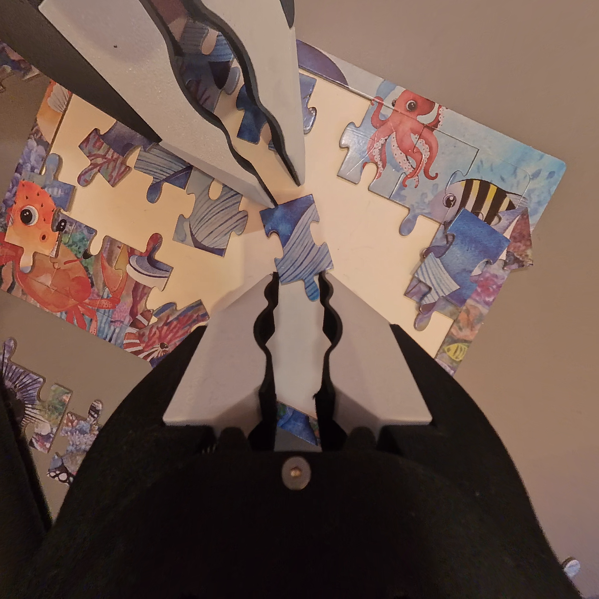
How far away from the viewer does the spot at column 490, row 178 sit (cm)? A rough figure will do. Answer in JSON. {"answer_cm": 15}
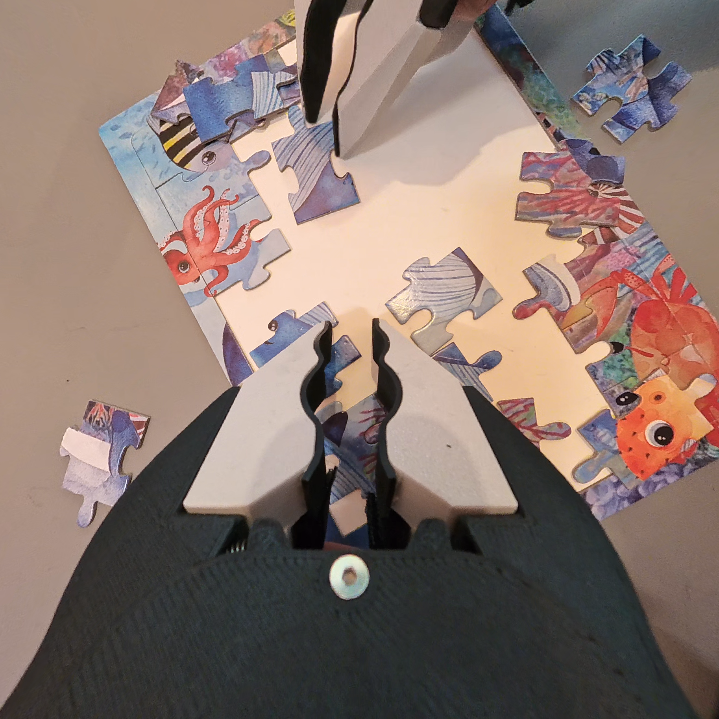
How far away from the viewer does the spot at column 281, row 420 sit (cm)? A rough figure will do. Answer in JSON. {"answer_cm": 8}
